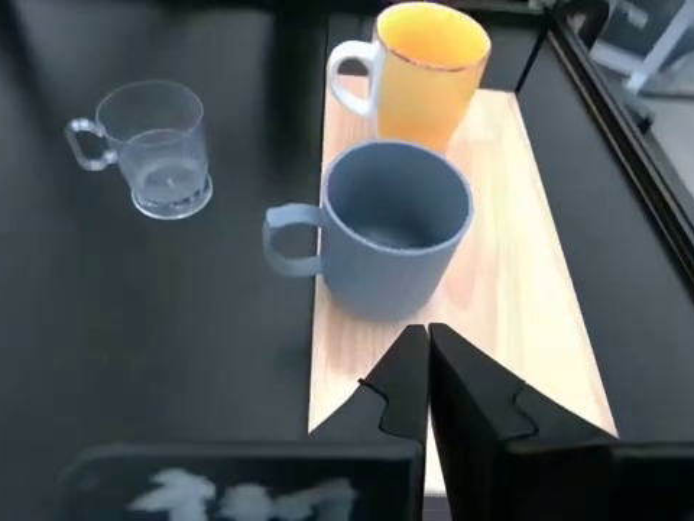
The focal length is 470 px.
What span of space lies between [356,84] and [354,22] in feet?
0.667

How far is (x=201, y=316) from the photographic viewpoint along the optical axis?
359 millimetres

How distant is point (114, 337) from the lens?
0.344 metres

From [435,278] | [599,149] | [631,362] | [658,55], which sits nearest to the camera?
[435,278]

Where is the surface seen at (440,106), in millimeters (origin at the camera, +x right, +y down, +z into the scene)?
(69, -114, 341)

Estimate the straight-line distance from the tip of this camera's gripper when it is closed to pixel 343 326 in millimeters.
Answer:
220

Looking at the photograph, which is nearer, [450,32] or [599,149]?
[450,32]

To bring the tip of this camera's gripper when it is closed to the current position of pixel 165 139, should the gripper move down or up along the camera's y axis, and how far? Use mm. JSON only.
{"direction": "up", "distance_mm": 108}

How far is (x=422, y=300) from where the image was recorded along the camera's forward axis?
303 mm

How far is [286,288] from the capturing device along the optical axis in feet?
1.240

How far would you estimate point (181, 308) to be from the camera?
0.361m

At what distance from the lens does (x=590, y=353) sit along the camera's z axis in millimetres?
320

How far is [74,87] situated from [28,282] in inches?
9.17

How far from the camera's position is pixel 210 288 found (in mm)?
373

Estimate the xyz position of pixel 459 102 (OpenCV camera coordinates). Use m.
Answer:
(0.084, -0.118, 0.344)

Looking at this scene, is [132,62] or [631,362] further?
[132,62]

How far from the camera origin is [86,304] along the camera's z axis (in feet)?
1.171

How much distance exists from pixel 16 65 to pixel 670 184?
699mm

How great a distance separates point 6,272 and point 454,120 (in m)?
0.361

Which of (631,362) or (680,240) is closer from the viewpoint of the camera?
(631,362)

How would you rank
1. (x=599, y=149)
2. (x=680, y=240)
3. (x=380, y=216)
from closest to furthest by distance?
(x=380, y=216)
(x=680, y=240)
(x=599, y=149)

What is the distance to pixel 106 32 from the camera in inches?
21.60

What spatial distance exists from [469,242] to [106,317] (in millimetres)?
279

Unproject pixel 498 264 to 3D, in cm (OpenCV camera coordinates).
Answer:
(11.8, 0.3, 35.7)

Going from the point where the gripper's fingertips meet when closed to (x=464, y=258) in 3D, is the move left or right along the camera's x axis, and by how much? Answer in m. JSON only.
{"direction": "right", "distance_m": 0.074}

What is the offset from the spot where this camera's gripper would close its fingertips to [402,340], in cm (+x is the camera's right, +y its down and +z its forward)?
(-0.7, -0.3, -1.5)

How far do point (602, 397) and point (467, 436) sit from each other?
290mm
